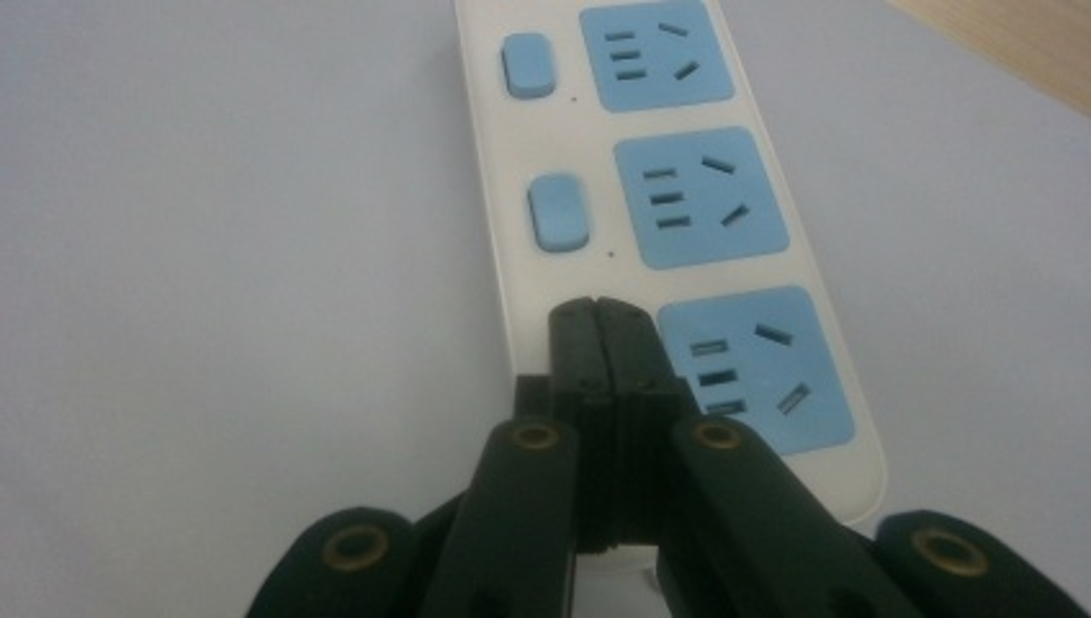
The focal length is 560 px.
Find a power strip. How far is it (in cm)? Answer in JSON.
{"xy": [641, 212], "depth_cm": 12.8}
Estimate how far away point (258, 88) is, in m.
0.170
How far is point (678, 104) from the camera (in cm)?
13.9
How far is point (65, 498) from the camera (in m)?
0.128
